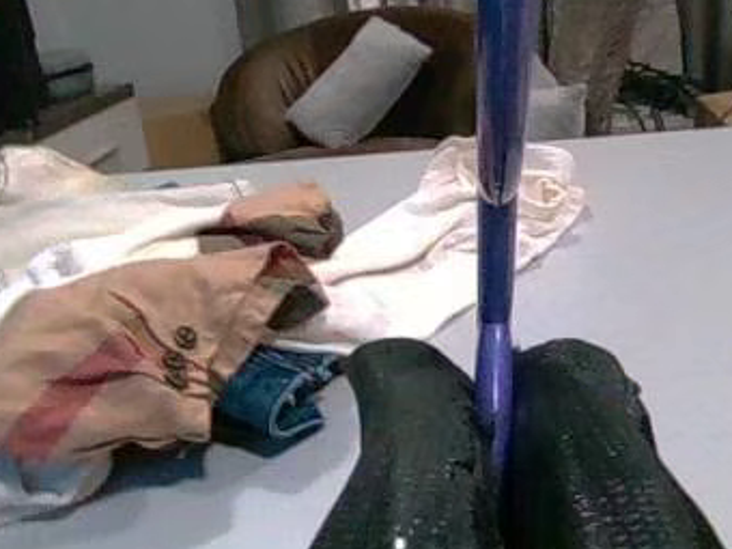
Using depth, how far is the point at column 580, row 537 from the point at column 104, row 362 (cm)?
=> about 30.1 centimetres
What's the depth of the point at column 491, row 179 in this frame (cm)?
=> about 8.2 centimetres
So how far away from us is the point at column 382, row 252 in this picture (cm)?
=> about 54.3 centimetres
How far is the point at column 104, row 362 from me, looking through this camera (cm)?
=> about 34.2 centimetres
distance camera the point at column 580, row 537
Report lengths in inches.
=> about 2.5 inches
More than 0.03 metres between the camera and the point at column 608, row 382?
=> yes
